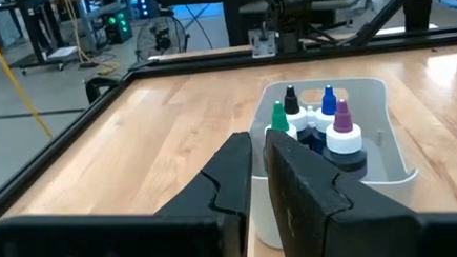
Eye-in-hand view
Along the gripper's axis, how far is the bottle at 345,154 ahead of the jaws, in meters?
0.143 meters from the fingertips.
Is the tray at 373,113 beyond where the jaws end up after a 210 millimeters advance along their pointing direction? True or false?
True.
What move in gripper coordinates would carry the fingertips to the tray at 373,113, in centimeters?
Using the gripper's own axes, the move from the fingertips to the tray at 373,113 is 16.8 centimeters to the right, 12.0 centimeters down and 27.0 centimeters forward.
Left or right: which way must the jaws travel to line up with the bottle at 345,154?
Right, no doubt.
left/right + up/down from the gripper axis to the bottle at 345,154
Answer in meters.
The gripper should go 0.089 meters to the right and 0.096 meters down.
